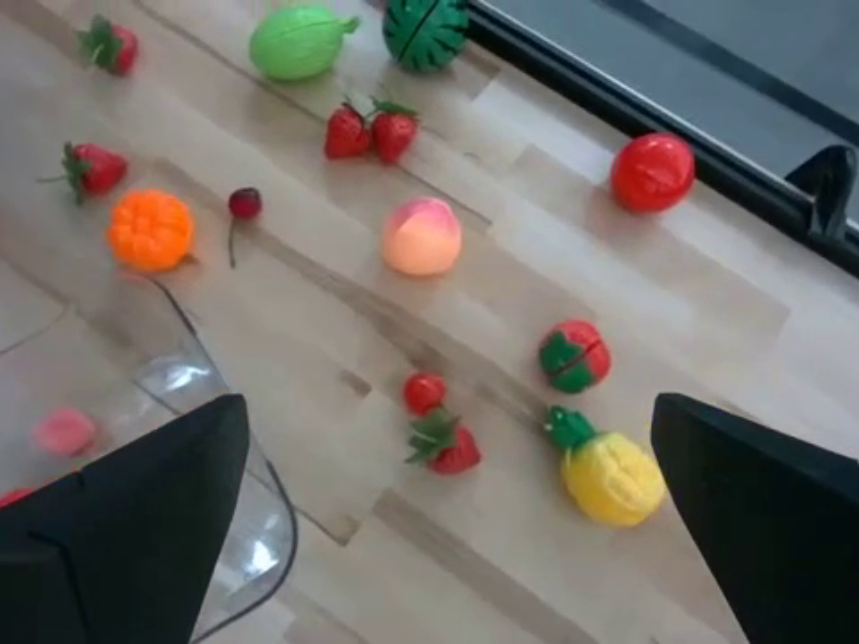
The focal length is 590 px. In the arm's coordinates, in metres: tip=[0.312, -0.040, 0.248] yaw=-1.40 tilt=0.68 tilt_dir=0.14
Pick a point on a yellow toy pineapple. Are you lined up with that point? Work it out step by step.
Yellow toy pineapple: pixel (612, 474)
Going straight down, the gripper lands at: (420, 486)
Offset right in the image ~ 0.105 m
Offset up in the image ~ 0.005 m
Image right, in the arm's axes = (cos(yaw), sin(yaw)) = (cos(-1.40), sin(-1.40)) = (0.170, -0.985)
Image up, in the arm's axes = (-sin(yaw), cos(yaw)) = (0.985, 0.170)
Move = offset right * image right + offset up * image up = 0.105 * (0.170, -0.985) + 0.005 * (0.985, 0.170) = (0.023, -0.103) m
New position = tip + move = (0.312, -0.040) + (0.023, -0.103) = (0.335, -0.143) m
Distance to move = sqrt(0.023**2 + (-0.103)**2) = 0.106 m
Lined up (within 0.02 m)? 0.106 >= 0.02, so no
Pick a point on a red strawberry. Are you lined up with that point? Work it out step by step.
Red strawberry: pixel (349, 142)
Going straight down, the gripper lands at: (420, 486)
Offset right in the image ~ -0.050 m
Offset up in the image ~ 0.230 m
Image right, in the arm's axes = (cos(yaw), sin(yaw)) = (cos(-1.40), sin(-1.40)) = (0.170, -0.985)
Image up, in the arm's axes = (-sin(yaw), cos(yaw)) = (0.985, 0.170)
Move = offset right * image right + offset up * image up = -0.050 * (0.170, -0.985) + 0.230 * (0.985, 0.170) = (0.218, 0.088) m
New position = tip + move = (0.312, -0.040) + (0.218, 0.088) = (0.530, 0.048) m
Distance to move = sqrt(0.218**2 + 0.088**2) = 0.235 m
Lined up (within 0.02 m)? 0.235 >= 0.02, so no
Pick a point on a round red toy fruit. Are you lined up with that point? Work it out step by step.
Round red toy fruit: pixel (652, 172)
Going straight down, the gripper lands at: (420, 486)
Offset right in the image ~ 0.158 m
Offset up in the image ~ 0.206 m
Image right, in the arm's axes = (cos(yaw), sin(yaw)) = (cos(-1.40), sin(-1.40)) = (0.170, -0.985)
Image up, in the arm's axes = (-sin(yaw), cos(yaw)) = (0.985, 0.170)
Move = offset right * image right + offset up * image up = 0.158 * (0.170, -0.985) + 0.206 * (0.985, 0.170) = (0.230, -0.121) m
New position = tip + move = (0.312, -0.040) + (0.230, -0.121) = (0.542, -0.161) m
Distance to move = sqrt(0.230**2 + (-0.121)**2) = 0.260 m
Lined up (within 0.02 m)? 0.260 >= 0.02, so no
